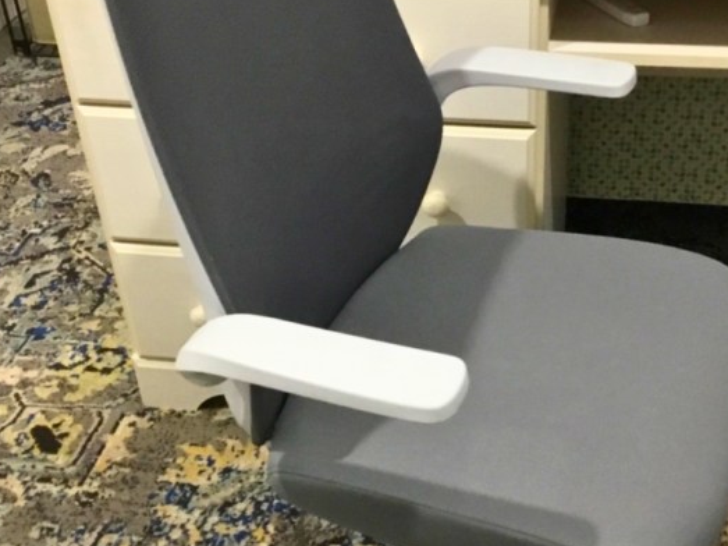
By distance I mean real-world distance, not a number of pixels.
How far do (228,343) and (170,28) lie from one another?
0.84 feet

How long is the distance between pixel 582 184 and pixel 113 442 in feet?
3.01

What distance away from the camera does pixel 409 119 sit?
116 cm

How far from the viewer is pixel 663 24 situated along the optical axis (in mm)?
1349

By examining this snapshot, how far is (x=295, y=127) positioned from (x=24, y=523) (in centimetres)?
85

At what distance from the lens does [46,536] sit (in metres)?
1.55

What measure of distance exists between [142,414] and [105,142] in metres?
0.47

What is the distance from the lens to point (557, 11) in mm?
1400

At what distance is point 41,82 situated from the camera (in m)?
2.78

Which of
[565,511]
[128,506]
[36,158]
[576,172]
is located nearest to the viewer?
[565,511]

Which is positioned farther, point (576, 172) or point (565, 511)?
point (576, 172)

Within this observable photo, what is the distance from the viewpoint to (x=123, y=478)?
1632 millimetres

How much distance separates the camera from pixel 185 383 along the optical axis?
1693 mm

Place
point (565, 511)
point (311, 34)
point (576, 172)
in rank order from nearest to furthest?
point (565, 511) → point (311, 34) → point (576, 172)

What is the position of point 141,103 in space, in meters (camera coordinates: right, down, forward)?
(-0.17, -0.13, 0.86)

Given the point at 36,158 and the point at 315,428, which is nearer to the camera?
the point at 315,428

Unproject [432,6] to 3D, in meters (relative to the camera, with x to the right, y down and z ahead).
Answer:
(0.08, -0.32, 1.32)

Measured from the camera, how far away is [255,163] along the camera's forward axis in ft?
3.17

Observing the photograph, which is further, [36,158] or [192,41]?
[36,158]

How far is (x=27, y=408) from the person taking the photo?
5.85ft

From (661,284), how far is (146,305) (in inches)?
32.2

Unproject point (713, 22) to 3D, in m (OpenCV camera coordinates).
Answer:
(0.44, -0.31, 1.35)

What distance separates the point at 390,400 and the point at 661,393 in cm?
33
